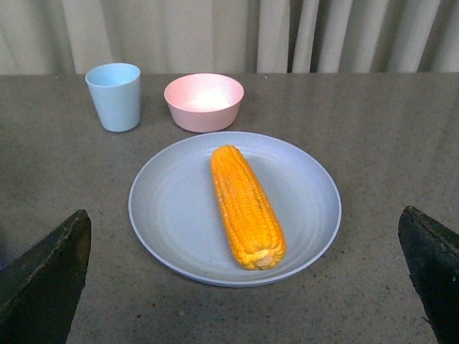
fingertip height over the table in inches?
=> 8.9 inches.
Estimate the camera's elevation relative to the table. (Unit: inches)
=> 11.8 inches.
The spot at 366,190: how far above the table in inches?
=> 0.0 inches.
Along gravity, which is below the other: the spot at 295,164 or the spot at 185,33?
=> The spot at 295,164.
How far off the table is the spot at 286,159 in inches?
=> 0.8 inches.
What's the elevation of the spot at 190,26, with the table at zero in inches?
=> 3.6 inches.
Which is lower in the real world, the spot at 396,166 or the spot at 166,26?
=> The spot at 396,166.
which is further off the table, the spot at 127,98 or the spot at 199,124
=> The spot at 127,98.
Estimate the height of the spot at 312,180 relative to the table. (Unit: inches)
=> 0.8 inches.
